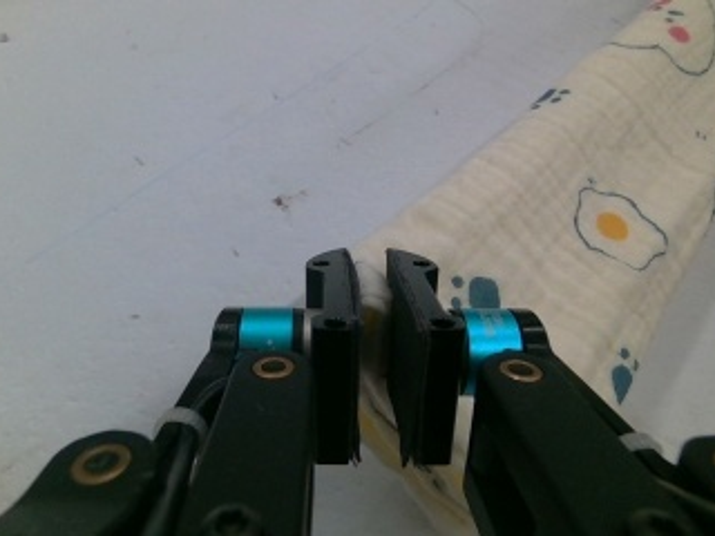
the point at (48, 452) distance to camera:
125 millimeters
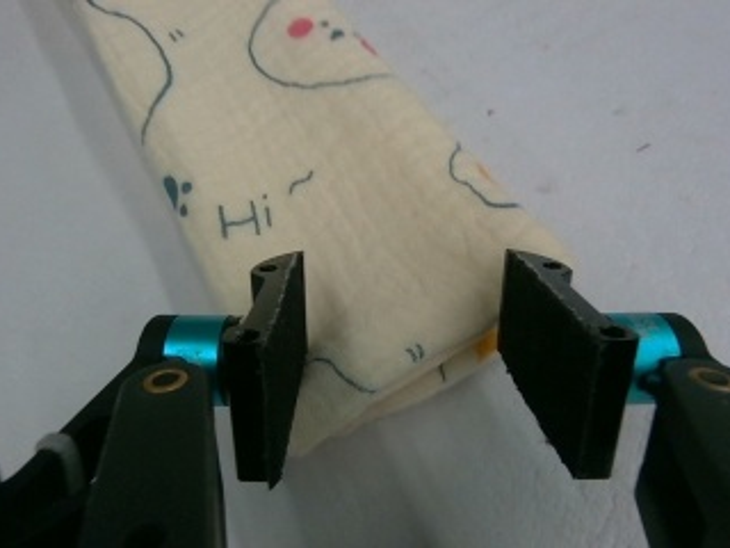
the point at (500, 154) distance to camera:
144 millimeters
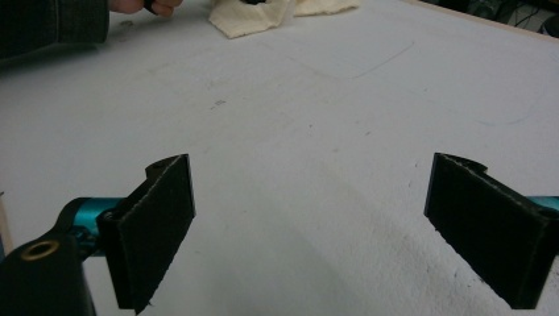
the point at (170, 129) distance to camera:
227 millimeters
